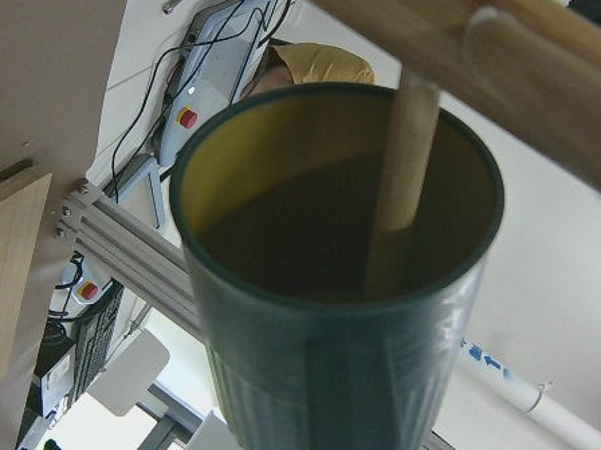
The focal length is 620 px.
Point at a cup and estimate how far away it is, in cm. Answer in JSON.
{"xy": [332, 374], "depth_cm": 12.0}
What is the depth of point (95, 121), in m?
0.555
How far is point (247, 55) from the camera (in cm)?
108.0
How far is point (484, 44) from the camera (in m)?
0.118
